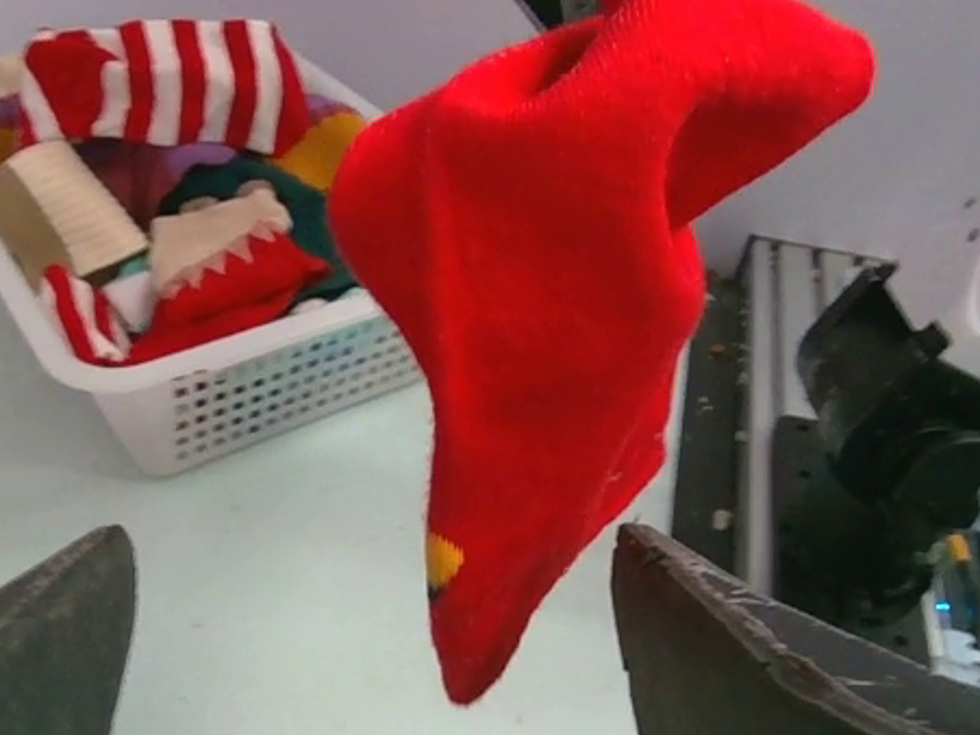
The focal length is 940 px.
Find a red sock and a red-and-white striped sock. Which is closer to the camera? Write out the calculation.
Red sock: at (522, 190), depth ≈ 10.4 cm
Red-and-white striped sock: at (164, 83), depth ≈ 51.2 cm
Compare the depths: 10.4 < 51.2
Closer to the camera: red sock
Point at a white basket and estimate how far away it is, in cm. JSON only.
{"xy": [207, 399], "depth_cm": 45.8}
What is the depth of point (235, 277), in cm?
47.3
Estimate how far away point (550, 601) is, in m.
0.454
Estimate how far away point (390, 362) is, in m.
0.526
